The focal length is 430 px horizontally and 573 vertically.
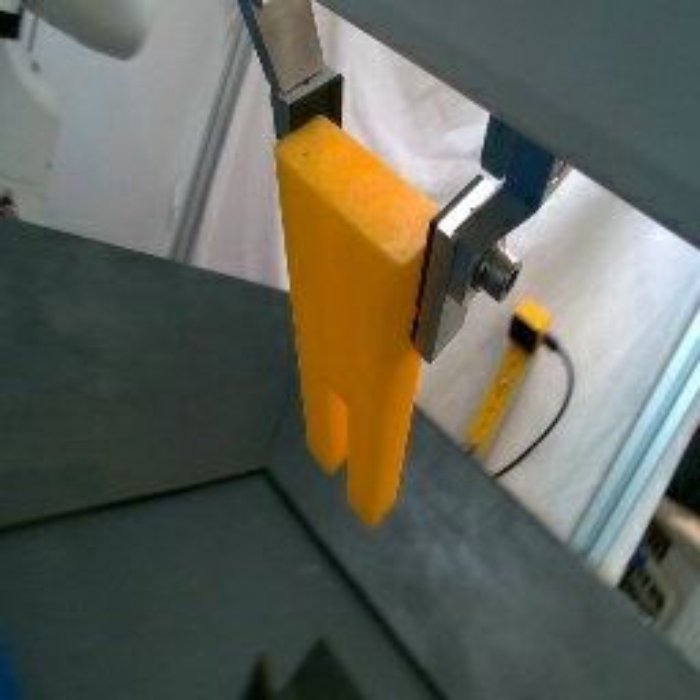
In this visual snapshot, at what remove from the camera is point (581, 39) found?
6.1 cm

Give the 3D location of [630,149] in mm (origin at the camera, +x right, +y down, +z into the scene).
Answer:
(43, -23, 63)

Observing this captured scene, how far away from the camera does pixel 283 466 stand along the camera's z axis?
60.1cm

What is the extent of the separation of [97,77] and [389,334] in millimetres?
975

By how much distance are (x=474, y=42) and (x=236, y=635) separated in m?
0.42

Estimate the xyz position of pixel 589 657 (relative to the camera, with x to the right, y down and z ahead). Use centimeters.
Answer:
(26.9, 24.9, 46.1)

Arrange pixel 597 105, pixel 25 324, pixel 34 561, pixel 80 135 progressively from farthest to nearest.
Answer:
pixel 80 135
pixel 25 324
pixel 34 561
pixel 597 105

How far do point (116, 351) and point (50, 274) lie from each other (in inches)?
3.16

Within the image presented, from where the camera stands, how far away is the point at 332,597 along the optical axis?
0.49 meters

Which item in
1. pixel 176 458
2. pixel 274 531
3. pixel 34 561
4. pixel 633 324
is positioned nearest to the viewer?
pixel 34 561

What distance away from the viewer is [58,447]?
390 millimetres

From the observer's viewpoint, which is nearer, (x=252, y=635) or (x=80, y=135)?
(x=252, y=635)

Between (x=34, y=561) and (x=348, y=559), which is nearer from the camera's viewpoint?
(x=34, y=561)

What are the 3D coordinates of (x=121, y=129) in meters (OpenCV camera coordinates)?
(-0.474, -0.360, 0.913)

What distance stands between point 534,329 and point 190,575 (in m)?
0.47

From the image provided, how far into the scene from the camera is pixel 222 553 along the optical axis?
46.1 cm

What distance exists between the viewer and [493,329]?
66.7cm

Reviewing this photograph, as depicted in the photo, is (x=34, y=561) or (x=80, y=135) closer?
(x=34, y=561)

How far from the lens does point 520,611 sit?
1.602 feet

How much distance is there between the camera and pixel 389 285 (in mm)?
114

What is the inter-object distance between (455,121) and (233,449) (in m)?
0.54

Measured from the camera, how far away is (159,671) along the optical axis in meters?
0.34

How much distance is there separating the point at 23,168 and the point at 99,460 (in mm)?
301
